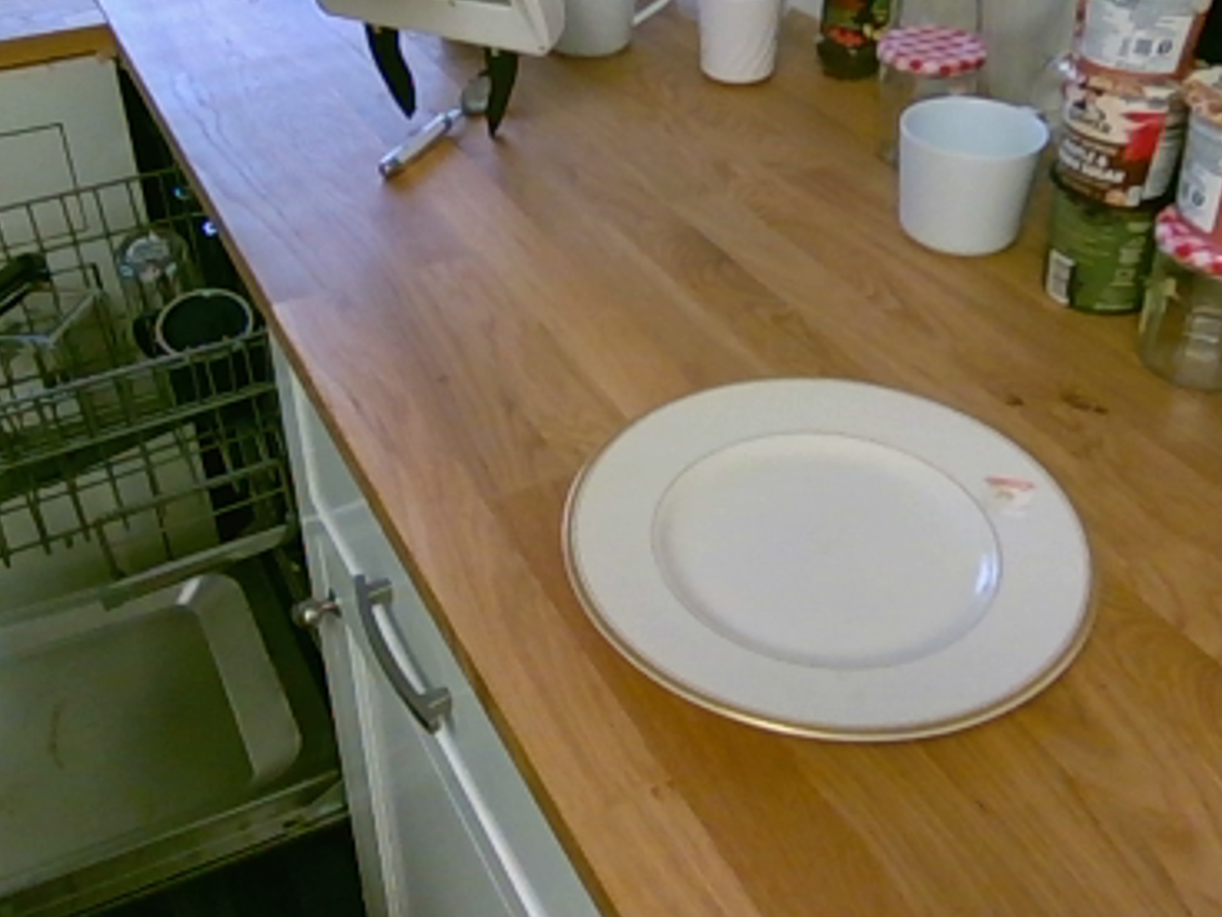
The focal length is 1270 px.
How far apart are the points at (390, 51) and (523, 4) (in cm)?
15.0
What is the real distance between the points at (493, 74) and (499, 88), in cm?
1.3
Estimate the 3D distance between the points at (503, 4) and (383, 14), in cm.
10.8
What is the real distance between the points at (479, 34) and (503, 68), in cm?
3.6
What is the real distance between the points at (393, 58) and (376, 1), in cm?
5.8
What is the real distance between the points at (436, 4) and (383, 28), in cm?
6.8
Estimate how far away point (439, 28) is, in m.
0.98
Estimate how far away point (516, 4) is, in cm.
93.4
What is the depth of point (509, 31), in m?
0.95
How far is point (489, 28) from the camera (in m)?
0.96
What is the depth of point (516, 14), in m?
0.94
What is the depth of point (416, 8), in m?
0.97
